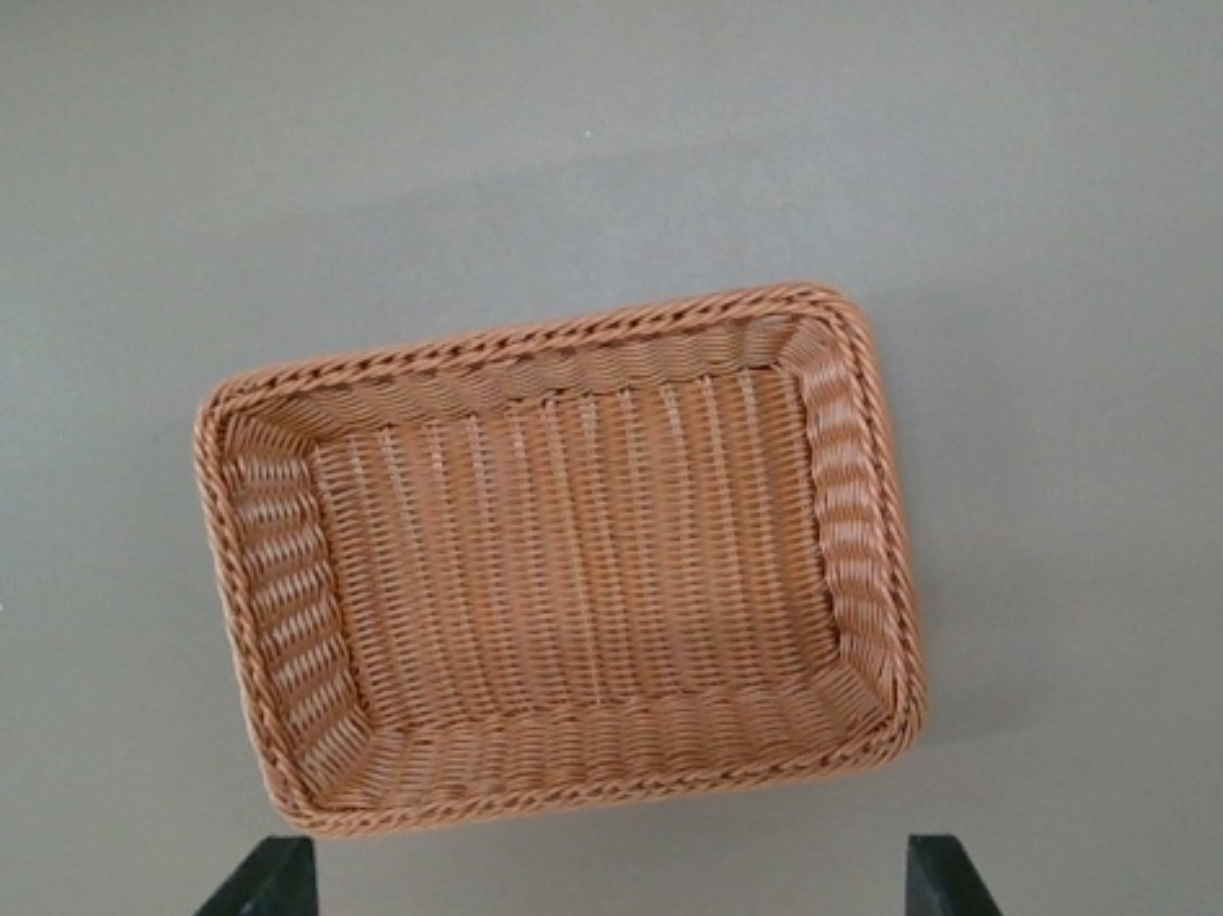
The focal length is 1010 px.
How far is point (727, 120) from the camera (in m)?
0.539
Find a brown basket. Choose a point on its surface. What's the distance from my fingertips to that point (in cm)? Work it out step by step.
Where the fingertips would meet: pixel (614, 858), depth ≈ 16.4 cm
Brown basket: pixel (557, 565), depth ≈ 56.2 cm
Ahead = object depth - fingertip depth = 56.2 - 16.4 = 39.8 cm
Right of the fingertips ≈ -5.7 cm
Down from the fingertips ≈ -1.4 cm
Total distance = sqrt(ahead^2 + right^2 + down^2) = sqrt(39.8^2 + (-5.7)^2 + (-1.4)^2) = 40.2 cm
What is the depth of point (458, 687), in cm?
57.2
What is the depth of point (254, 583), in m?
0.525
